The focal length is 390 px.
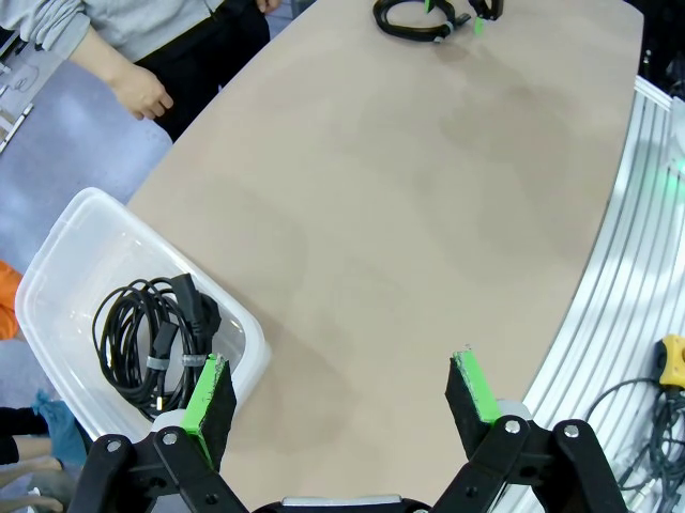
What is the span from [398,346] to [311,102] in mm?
371

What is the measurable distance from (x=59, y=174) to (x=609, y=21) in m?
2.489

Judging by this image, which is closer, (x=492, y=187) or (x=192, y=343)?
(x=192, y=343)

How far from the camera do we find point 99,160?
1.741 m

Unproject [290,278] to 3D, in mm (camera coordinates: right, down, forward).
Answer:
(-62, 19, 463)

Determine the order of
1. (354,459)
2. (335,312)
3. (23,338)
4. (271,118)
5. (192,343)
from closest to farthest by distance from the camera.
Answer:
1. (192,343)
2. (354,459)
3. (335,312)
4. (271,118)
5. (23,338)

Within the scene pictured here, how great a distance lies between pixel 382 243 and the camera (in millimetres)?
462

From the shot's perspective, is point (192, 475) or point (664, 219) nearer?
point (192, 475)

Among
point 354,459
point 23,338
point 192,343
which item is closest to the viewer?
point 192,343

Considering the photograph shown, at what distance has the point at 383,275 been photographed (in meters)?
0.450

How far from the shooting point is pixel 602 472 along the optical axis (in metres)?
0.071

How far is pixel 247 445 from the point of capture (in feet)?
1.336

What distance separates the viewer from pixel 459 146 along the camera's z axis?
0.490 metres

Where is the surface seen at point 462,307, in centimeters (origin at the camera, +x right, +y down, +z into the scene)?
(13.7, 5.1, 42.6)

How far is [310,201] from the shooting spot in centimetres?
49.2

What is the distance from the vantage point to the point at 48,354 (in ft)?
1.193

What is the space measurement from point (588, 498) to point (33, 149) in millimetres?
2879

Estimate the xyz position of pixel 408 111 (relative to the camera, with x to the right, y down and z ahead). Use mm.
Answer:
(94, -215, 517)

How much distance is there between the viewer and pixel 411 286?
441 mm

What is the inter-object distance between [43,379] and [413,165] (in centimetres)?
191.0

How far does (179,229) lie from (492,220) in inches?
16.36

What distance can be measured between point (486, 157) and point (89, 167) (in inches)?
80.11
